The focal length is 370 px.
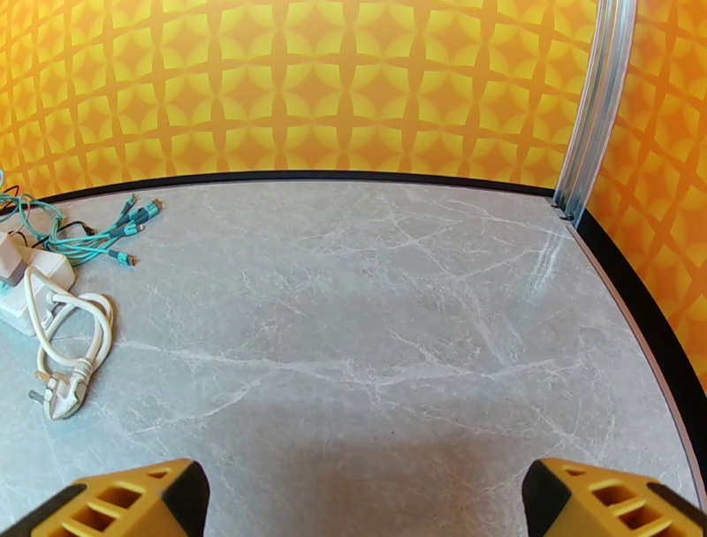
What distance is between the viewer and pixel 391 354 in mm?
231

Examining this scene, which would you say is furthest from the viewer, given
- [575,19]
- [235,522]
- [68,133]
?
[68,133]

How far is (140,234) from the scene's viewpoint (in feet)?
1.020

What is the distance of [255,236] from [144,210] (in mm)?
142

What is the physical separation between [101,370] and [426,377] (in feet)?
0.714

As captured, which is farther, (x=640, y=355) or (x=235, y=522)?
(x=640, y=355)

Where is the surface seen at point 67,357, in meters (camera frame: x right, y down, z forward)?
(-0.218, 0.050, 0.201)

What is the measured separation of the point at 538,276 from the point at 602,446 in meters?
0.163

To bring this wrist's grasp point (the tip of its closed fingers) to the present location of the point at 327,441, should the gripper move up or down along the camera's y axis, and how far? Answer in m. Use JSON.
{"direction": "down", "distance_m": 0.032}

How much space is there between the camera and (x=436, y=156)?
1.399 feet

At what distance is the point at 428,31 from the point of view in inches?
12.66

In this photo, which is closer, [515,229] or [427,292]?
[427,292]

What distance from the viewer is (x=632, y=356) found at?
236 mm

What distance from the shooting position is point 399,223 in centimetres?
34.0

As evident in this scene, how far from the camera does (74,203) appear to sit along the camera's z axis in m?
0.358

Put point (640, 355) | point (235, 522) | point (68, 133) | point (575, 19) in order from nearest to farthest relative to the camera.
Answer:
point (235, 522) → point (640, 355) → point (575, 19) → point (68, 133)

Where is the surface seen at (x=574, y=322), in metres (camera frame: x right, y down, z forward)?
(0.168, 0.027, 0.261)

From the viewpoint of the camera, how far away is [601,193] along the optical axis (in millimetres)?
394

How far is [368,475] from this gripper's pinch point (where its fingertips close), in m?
0.095

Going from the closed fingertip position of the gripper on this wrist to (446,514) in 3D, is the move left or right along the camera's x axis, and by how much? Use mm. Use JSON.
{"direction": "right", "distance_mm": 39}

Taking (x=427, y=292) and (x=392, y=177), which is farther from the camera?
(x=392, y=177)

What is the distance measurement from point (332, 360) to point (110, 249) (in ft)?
0.775

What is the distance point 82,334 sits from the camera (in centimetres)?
21.8

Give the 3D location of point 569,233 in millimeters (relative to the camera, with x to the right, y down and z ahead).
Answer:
(225, -61, 358)

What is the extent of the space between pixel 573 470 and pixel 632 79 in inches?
17.77

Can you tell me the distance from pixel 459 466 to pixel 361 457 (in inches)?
2.09

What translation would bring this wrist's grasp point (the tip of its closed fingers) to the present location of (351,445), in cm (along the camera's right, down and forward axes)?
(-0.9, 3.4, 9.5)
